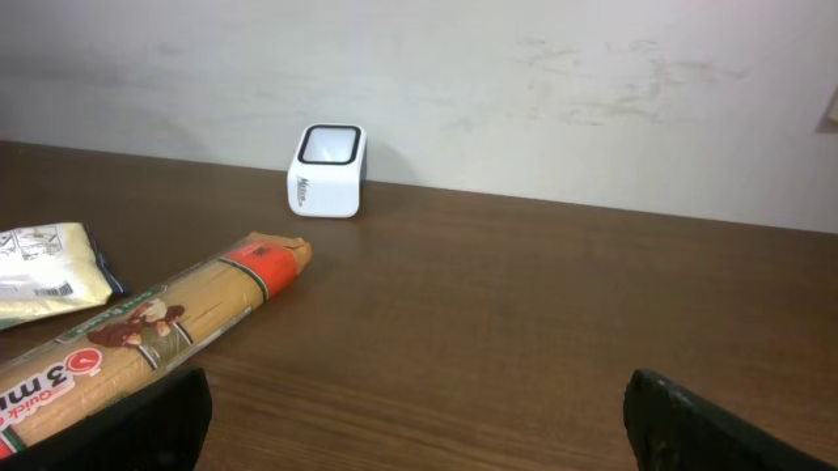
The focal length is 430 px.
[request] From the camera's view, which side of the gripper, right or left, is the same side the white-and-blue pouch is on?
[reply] Left
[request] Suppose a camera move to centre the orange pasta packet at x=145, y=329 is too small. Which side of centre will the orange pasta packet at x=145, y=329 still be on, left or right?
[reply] Left
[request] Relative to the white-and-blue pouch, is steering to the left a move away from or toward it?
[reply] Toward
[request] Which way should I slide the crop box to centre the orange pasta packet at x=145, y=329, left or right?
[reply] Left
